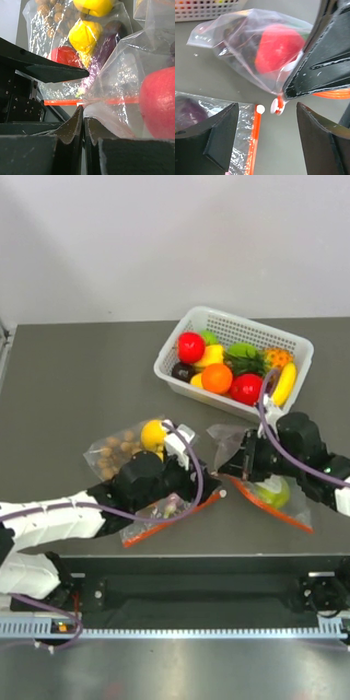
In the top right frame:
### How far forward must the end effector still travel before its fingertips draw even with the purple eggplant seen at column 182, row 109? Measure in mm. Just the number.
18

### What lateral correction lines the TCP up with the purple eggplant seen at column 182, row 109? Measure in mm. Just the number. Count left as positive.
114

